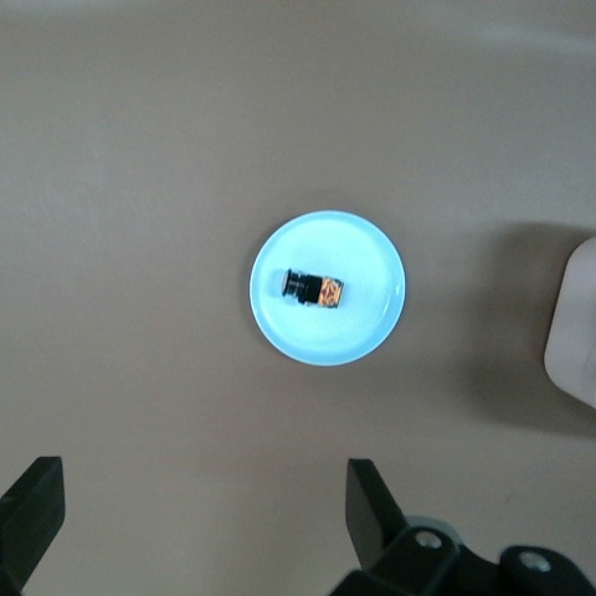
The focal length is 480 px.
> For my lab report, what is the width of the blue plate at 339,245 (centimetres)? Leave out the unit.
18.6
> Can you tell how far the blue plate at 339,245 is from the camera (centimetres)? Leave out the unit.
57.9
